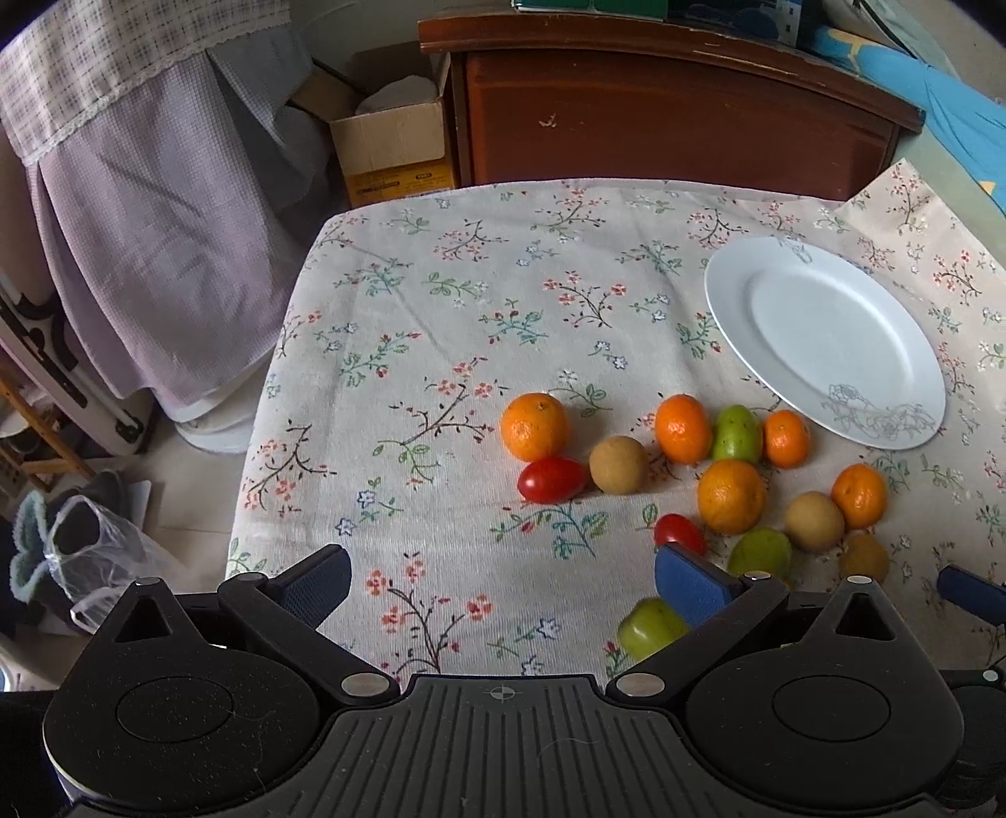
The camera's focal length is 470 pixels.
grip width for the red tomato at 546,481: 2.0 cm
distance from camera to the green fruit at 739,438: 20.2 cm
the white plate camera range: 27.2 cm
